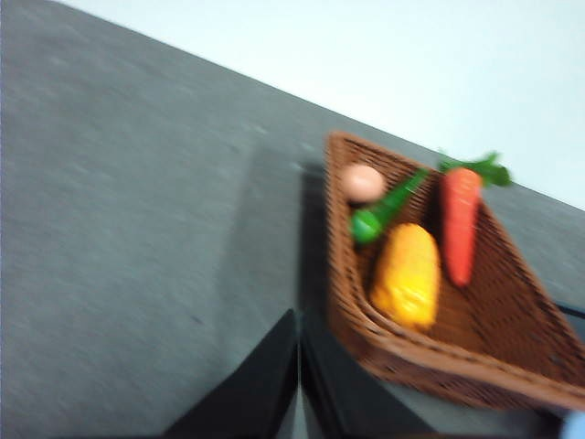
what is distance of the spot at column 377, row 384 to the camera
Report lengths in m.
0.081 m.
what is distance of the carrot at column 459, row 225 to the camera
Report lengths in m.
0.427 m.
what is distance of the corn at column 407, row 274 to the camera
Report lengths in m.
0.297 m.
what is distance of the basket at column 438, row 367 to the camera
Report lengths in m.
0.228 m.
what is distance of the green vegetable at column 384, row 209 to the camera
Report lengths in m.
0.407 m.
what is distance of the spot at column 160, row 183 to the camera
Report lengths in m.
0.367 m.
